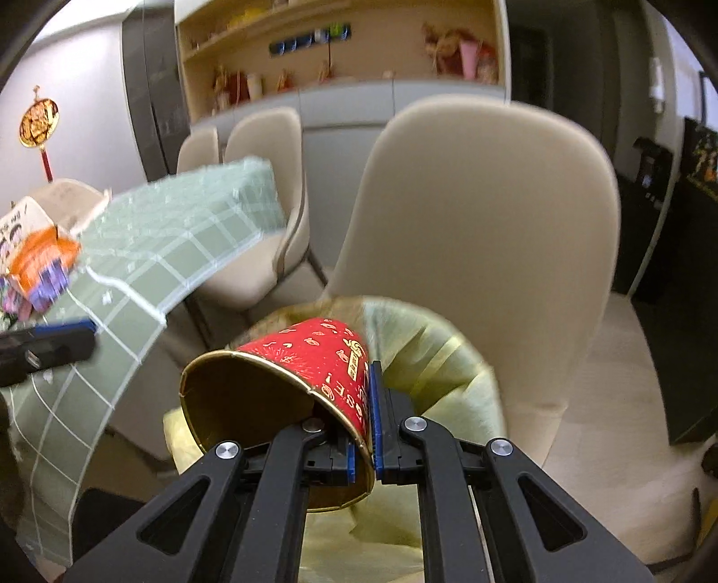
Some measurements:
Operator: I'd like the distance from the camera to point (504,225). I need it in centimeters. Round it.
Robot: 31 centimeters
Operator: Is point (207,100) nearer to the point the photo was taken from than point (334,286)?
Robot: no
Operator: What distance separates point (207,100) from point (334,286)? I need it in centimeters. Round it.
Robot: 167 centimeters
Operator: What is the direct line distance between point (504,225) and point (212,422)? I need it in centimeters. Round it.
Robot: 36 centimeters
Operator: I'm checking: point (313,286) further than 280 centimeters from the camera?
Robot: no
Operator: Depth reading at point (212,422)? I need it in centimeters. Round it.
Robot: 9 centimeters
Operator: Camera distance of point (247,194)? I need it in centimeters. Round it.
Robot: 39 centimeters
